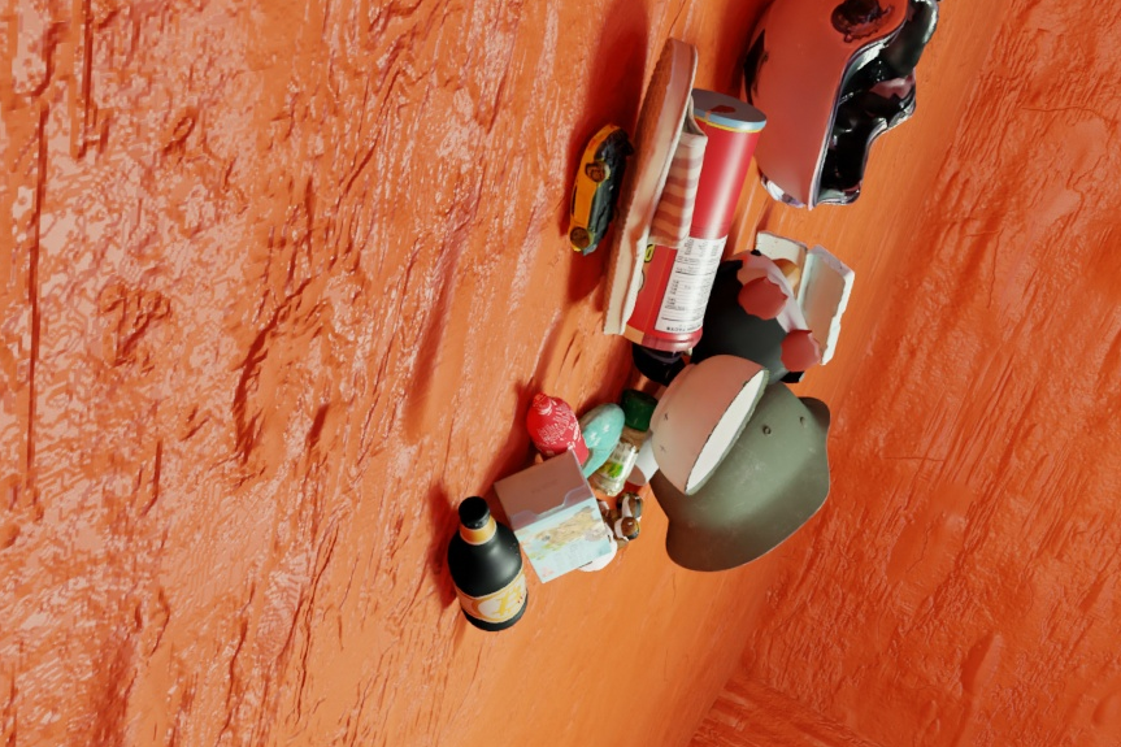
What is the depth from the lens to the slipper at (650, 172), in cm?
92.7
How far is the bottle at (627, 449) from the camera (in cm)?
124.3
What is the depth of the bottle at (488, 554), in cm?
96.8
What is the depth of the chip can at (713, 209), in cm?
103.3
